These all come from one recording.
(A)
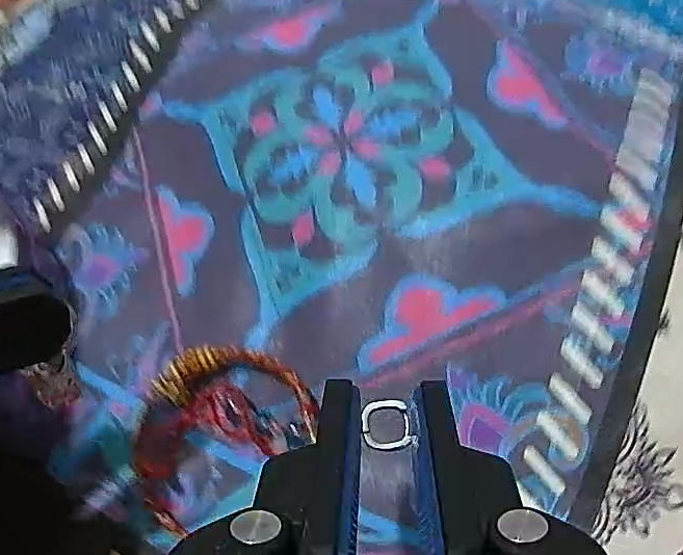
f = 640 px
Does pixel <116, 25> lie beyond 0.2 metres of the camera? Yes
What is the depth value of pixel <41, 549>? ~0.164 metres
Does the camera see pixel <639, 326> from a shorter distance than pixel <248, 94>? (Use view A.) Yes
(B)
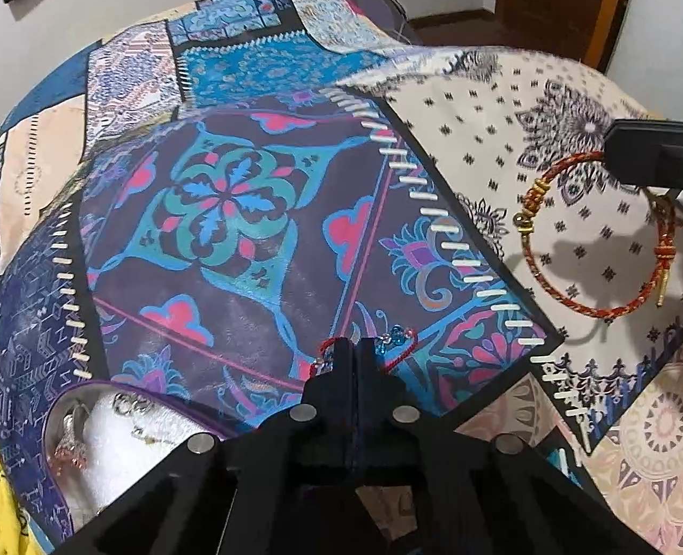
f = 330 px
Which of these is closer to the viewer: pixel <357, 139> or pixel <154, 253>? Pixel <154, 253>
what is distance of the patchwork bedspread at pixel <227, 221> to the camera ~0.149 metres
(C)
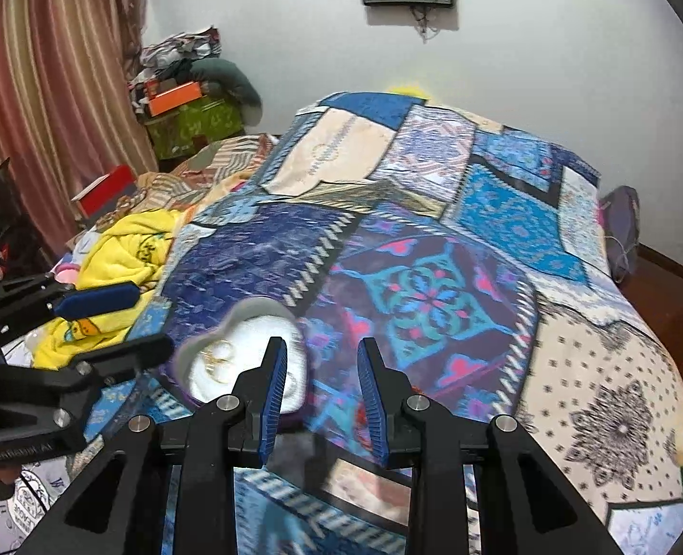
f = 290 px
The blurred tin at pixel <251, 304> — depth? ~0.223 metres
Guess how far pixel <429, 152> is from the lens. ~0.561 metres
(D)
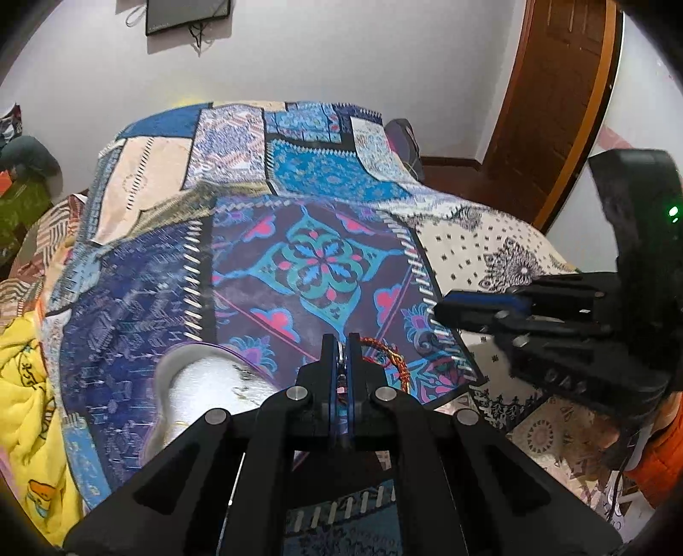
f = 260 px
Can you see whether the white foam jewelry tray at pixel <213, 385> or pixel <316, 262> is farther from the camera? Pixel <316, 262>
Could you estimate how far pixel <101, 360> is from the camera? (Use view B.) ~0.131 metres
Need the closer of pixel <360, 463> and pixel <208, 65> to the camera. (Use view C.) Pixel <360, 463>
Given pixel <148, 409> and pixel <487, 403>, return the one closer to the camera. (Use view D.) Pixel <148, 409>
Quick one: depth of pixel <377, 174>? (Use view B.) ~0.162 metres
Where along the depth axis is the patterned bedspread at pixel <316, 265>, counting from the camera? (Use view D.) ~0.218 metres
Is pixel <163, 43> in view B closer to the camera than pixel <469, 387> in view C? No
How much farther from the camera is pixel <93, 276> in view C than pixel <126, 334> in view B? 0.267 metres
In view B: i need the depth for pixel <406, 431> ~0.073 metres
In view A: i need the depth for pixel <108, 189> ~0.235 metres
